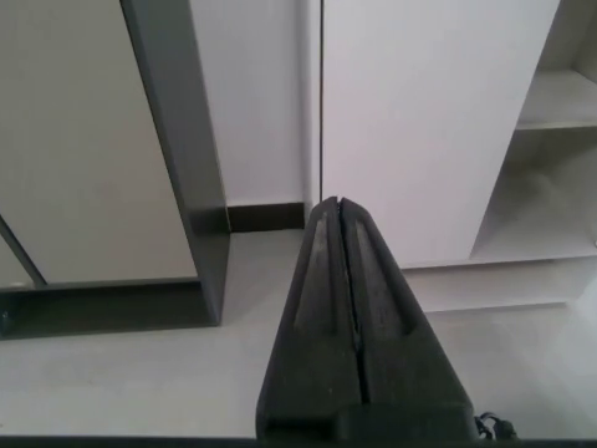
nearer the camera? point x=42, y=146 or point x=463, y=365 point x=42, y=146
Find how much deeper point x=132, y=402 is than point x=455, y=35 in this image. Report lengths in mm. 200 mm
From the camera's point of view, how much farther is point x=78, y=225 than point x=378, y=110? Report lengths in mm. 81 mm
What's the range from the camera to point x=83, y=188? Report lengths in mm. 481 mm
Between point x=42, y=146 and point x=455, y=35, how far is it? Report lengths in mm. 441 mm
